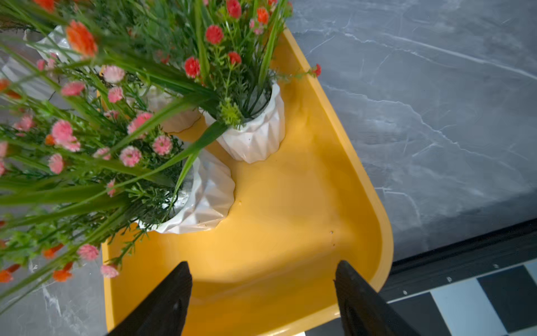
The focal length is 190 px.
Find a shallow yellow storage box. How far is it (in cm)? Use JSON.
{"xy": [306, 218], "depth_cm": 22.1}
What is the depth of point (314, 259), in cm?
20.4
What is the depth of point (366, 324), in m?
0.068
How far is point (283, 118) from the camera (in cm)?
21.2
